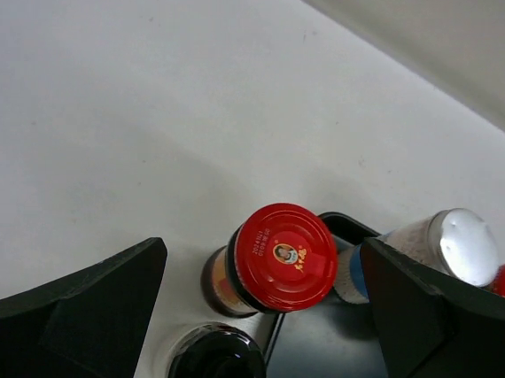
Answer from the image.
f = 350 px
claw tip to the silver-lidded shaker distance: 159 millimetres
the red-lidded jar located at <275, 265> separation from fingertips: 56 millimetres
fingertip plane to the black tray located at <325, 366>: 10 millimetres
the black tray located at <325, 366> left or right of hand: right
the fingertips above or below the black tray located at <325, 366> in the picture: above
